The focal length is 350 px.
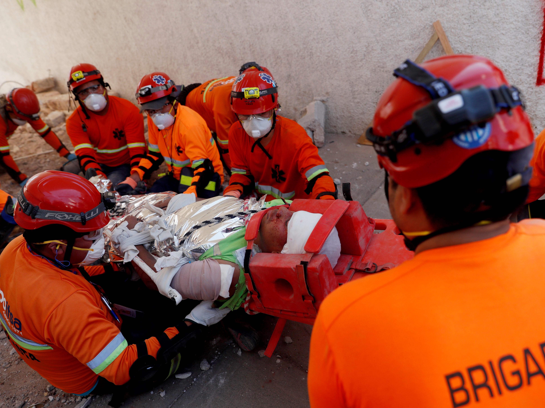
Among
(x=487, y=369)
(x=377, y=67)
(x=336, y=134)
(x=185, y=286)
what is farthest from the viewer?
(x=336, y=134)

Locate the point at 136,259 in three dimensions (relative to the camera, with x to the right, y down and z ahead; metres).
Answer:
(-0.95, 0.39, 2.46)

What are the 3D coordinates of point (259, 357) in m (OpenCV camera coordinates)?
(-0.09, 1.06, 2.41)

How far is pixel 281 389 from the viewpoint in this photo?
2.17m

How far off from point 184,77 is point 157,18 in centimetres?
113

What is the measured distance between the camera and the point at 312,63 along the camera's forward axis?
5.27m

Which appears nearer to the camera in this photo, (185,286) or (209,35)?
(185,286)

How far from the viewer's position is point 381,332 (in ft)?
2.28

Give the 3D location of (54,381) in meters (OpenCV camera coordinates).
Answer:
(-1.34, 1.10, 2.20)

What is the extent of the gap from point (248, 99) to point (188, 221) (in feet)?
3.75

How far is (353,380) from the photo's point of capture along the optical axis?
742mm

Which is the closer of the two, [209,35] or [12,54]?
[209,35]

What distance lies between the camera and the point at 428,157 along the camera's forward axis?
2.27 ft

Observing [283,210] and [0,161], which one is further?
[0,161]

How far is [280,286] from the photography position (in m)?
1.87

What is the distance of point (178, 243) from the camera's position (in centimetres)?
246

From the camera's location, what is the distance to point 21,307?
1904 millimetres

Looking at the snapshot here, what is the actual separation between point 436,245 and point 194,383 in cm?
211

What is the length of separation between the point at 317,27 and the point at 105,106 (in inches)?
124

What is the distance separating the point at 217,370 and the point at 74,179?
1.53 m

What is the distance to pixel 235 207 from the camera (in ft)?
8.78

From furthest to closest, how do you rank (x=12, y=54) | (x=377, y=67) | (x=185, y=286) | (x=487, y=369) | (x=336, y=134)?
(x=12, y=54), (x=336, y=134), (x=377, y=67), (x=185, y=286), (x=487, y=369)

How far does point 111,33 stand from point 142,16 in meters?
1.24
